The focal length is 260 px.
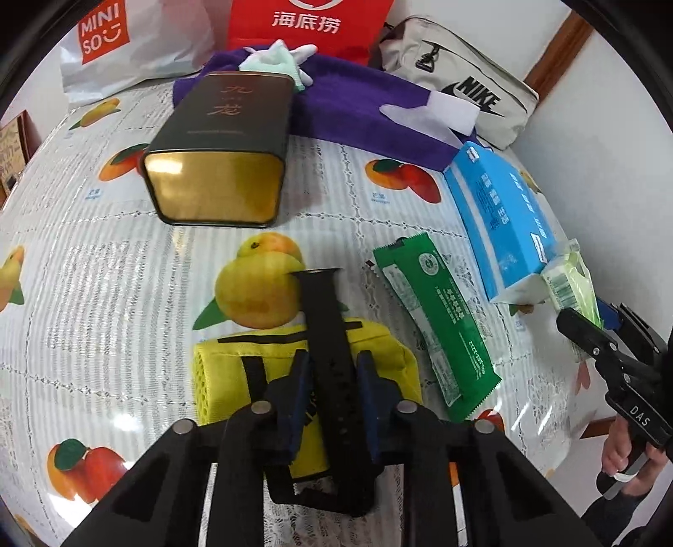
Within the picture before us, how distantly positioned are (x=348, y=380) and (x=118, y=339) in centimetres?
12.8

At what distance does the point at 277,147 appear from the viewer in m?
0.111

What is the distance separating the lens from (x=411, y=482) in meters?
0.048

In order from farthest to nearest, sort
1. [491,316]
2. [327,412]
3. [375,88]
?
[375,88]
[491,316]
[327,412]

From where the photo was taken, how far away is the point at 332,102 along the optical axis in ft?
0.828

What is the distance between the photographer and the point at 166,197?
0.122 m

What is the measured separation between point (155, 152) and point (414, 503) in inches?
6.55

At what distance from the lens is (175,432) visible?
6.0 cm

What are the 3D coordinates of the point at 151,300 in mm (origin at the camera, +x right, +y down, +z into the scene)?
(-104, 5, 122)

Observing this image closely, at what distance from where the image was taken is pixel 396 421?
0.074 metres

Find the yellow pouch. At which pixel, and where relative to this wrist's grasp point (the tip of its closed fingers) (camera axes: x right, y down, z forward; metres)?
(235, 370), offset (-0.040, -0.002, -0.031)

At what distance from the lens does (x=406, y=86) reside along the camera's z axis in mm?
307

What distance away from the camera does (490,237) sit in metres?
0.191

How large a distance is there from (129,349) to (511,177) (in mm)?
337

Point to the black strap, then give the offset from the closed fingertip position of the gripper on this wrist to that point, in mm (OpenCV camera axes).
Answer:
[326,332], offset (-3, -15, -2)

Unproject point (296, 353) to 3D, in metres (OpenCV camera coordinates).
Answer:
(-0.016, 0.028, 0.115)

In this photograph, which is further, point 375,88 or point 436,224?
point 375,88

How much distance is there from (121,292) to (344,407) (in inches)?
5.61

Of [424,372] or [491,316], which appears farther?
[491,316]
